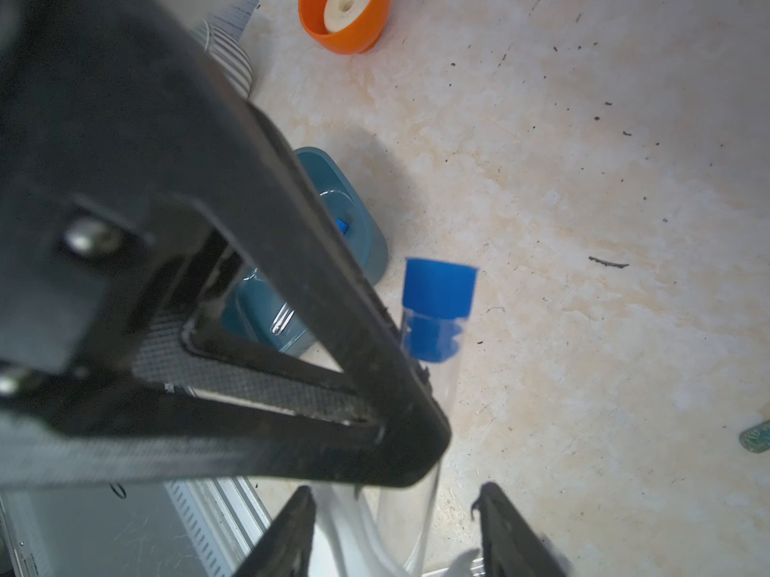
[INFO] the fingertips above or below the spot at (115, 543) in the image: above
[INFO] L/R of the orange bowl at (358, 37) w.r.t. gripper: left
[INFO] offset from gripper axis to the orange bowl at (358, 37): left: 4.7 centimeters; up: 17.5 centimeters
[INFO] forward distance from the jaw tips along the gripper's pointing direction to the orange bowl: 37.1 centimeters
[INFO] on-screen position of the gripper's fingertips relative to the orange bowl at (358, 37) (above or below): below
